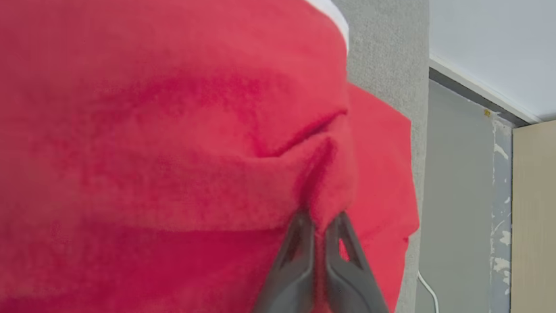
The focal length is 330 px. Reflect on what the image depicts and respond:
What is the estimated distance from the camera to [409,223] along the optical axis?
206mm

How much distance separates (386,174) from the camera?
198 millimetres

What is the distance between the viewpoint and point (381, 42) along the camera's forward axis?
0.259 meters

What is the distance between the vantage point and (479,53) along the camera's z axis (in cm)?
63.0

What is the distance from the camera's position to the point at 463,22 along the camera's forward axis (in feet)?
1.890

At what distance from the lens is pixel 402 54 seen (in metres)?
0.270

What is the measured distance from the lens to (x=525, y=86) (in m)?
0.680

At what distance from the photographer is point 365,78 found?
24.1 centimetres

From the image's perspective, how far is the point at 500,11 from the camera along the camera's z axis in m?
0.537
